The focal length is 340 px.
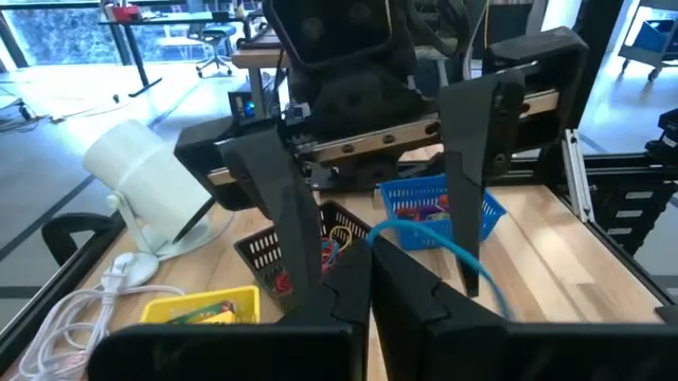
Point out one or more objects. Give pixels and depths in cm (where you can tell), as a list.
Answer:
- rubber band (451, 246)
- crayon box (201, 311): 35.5 cm

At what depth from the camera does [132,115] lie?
11.069ft

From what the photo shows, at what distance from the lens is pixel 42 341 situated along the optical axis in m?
0.360

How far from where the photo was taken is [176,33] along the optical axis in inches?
156.15

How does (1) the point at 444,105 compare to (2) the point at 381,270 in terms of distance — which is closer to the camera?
(2) the point at 381,270

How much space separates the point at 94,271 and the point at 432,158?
1.802 feet

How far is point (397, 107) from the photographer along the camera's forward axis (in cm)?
16.0

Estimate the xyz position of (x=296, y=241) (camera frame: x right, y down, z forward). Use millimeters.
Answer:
(-17, 19, 133)

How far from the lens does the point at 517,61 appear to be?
13.1 cm

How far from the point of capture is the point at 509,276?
44.2cm

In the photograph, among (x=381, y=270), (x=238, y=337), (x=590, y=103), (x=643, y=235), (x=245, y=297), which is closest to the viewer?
(x=238, y=337)

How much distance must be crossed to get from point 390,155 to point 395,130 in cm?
2.0

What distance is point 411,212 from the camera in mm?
547

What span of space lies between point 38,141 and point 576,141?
151.95 inches

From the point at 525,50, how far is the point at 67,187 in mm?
2865

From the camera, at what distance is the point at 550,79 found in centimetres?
14.8

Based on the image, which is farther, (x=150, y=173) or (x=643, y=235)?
(x=643, y=235)

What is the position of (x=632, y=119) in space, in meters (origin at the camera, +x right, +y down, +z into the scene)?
(2.511, -0.644, 2.917)
